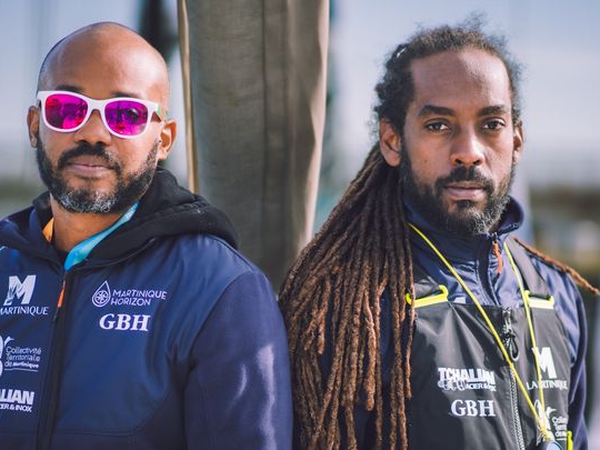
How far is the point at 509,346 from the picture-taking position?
8.52 feet

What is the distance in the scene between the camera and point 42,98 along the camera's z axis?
7.96ft

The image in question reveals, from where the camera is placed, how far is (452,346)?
2.54 metres

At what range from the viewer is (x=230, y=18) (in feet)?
9.17

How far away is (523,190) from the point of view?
6.07 meters

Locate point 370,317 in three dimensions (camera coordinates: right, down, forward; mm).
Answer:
(194, 254, 2551)

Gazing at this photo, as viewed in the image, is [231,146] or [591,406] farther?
[591,406]

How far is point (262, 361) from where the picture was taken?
225 cm

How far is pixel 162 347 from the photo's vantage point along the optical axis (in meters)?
2.25

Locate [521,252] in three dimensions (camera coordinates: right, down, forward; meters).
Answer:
(0.71, 0.09, 2.96)

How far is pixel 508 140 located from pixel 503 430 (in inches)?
32.3

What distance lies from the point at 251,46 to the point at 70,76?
65 cm

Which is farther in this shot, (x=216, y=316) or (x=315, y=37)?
(x=315, y=37)

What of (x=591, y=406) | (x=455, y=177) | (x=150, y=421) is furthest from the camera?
(x=591, y=406)

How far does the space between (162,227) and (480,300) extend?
0.93 metres

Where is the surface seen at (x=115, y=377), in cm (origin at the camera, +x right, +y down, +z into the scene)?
(-44, 37, 223)

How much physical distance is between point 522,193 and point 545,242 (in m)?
12.1

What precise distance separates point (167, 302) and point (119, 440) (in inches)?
13.8

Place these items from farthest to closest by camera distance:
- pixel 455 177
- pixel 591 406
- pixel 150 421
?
pixel 591 406
pixel 455 177
pixel 150 421

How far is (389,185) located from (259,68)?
546mm

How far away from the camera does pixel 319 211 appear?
450 centimetres

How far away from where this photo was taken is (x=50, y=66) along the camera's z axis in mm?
2464
